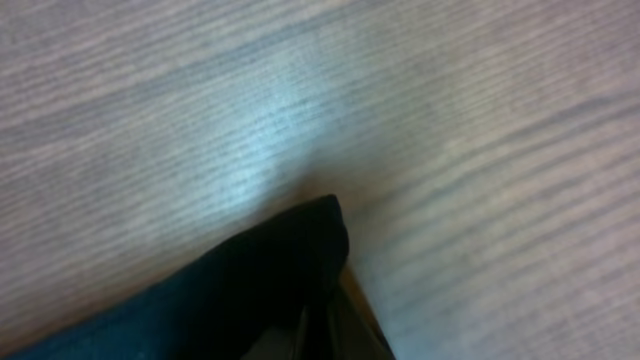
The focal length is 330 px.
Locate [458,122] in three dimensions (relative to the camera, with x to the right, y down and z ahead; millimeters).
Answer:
(66, -26, 151)

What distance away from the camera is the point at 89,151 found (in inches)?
5.91

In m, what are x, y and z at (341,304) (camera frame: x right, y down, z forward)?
(0.006, 0.029, 0.075)

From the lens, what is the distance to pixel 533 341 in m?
0.154

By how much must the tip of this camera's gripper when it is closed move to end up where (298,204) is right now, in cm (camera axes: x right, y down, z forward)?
(-0.9, -2.3, 5.6)

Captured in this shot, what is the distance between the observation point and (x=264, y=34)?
149 millimetres

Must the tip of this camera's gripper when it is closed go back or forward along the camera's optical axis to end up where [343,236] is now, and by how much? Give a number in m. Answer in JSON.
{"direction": "forward", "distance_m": 0.056}

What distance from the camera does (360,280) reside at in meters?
0.152

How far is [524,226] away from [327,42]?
0.126 metres

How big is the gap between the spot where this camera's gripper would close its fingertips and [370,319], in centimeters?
7.1

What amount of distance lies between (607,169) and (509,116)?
5.3cm

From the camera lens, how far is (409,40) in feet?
0.490

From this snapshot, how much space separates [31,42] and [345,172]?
157 mm

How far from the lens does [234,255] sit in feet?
0.495

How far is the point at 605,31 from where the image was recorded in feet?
0.491

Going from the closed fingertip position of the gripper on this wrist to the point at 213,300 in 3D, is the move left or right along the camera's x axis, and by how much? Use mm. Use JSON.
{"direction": "left", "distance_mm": 48}

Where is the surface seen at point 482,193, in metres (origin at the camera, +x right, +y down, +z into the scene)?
(0.077, 0.007, 0.151)

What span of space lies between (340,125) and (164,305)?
4.65 inches

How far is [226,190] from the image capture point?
0.151m

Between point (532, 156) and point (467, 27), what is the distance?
0.067 metres

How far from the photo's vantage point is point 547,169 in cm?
15.1
